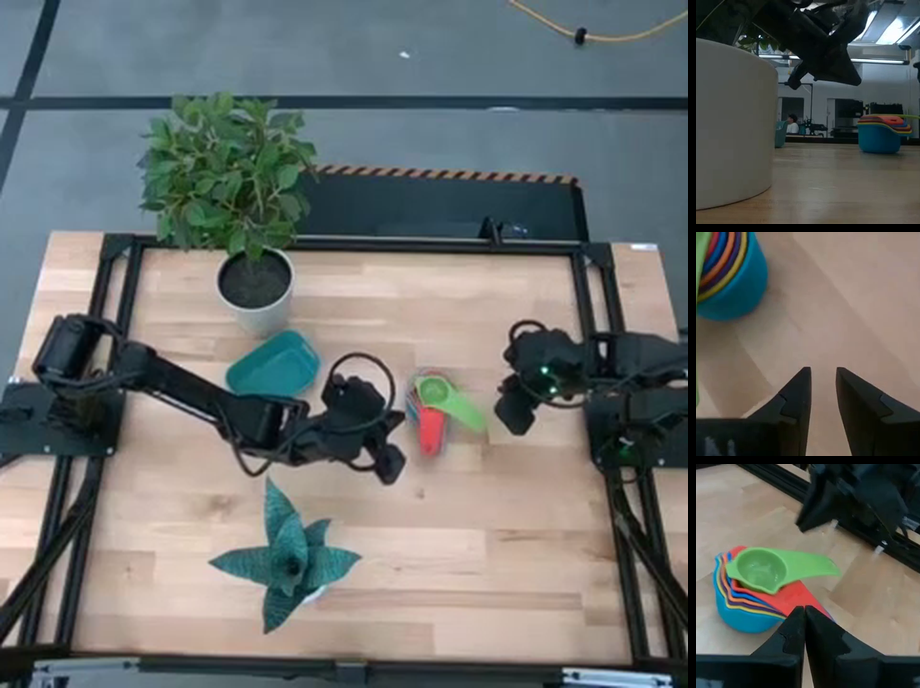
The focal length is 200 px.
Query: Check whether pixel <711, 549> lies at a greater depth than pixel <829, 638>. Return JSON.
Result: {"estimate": true}
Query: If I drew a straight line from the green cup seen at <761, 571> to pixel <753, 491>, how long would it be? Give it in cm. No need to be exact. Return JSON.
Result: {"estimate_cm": 29}
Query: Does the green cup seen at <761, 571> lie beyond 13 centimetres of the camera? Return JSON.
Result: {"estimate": true}
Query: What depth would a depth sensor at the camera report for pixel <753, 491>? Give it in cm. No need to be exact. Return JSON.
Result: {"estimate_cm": 43}
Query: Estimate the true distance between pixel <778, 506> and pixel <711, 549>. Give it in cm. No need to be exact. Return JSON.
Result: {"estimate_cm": 19}
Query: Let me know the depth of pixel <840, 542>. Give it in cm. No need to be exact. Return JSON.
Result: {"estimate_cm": 41}
